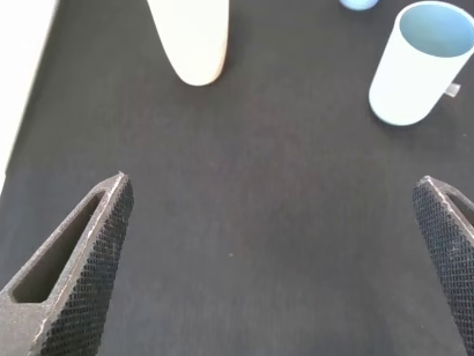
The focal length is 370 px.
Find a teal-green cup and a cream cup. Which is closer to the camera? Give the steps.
Teal-green cup: pixel (420, 64), depth ≈ 31.3 cm
Cream cup: pixel (190, 42), depth ≈ 36.8 cm
Depths: 31.3 < 36.8
Answer: teal-green cup
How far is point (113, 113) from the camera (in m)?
0.417
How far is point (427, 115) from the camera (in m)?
0.403
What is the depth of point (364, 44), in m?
0.453
